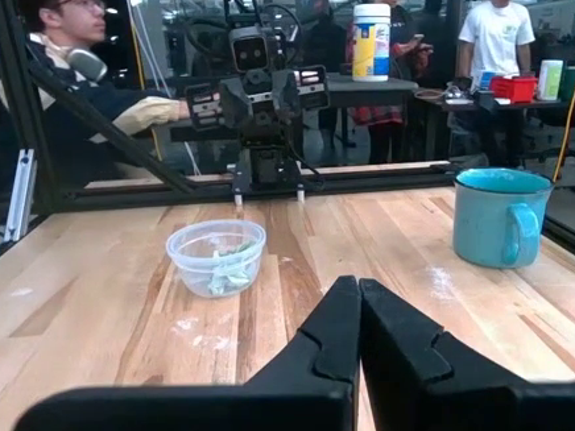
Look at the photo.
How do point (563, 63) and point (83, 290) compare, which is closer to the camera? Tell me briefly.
I'd say point (83, 290).
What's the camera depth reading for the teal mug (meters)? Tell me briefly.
Approximately 0.45 m.
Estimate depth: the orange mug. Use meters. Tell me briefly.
No orange mug in view, so I can't say.
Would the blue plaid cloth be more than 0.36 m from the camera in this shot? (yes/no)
I can't tell, because I don't see any blue plaid cloth.
